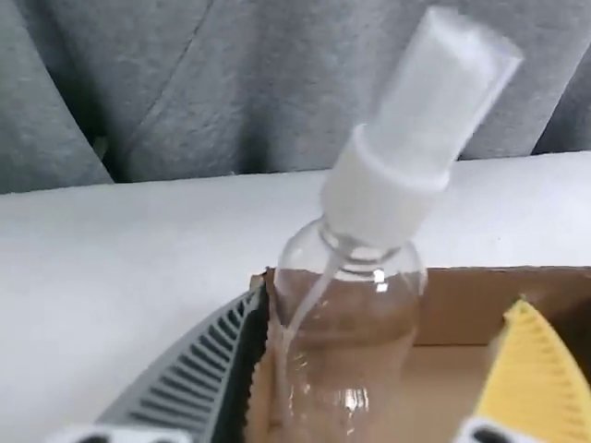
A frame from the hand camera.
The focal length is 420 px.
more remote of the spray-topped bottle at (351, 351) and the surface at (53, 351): The surface at (53, 351).
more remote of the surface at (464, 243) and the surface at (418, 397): The surface at (464, 243).
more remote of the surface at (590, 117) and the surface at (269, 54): The surface at (590, 117).
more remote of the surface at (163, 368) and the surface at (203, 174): The surface at (203, 174).
